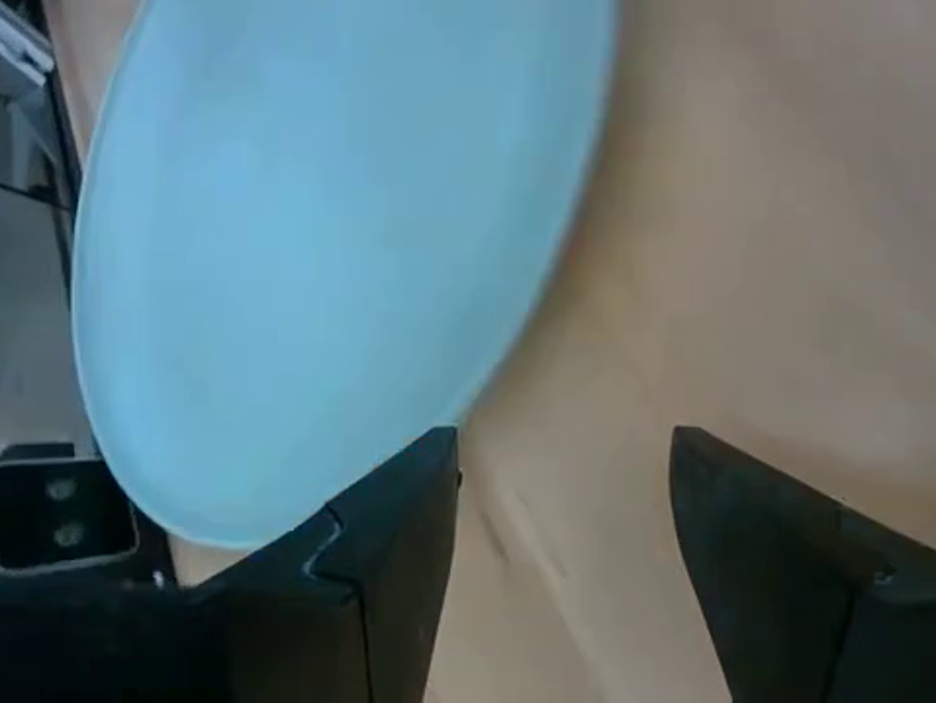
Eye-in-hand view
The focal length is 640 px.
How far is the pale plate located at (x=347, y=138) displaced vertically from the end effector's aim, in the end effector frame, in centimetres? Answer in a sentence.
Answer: I'd say 4.5 cm up.
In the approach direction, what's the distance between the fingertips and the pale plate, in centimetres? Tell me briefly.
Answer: 12.8 cm ahead.
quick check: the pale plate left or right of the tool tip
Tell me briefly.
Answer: Confirmed: left.
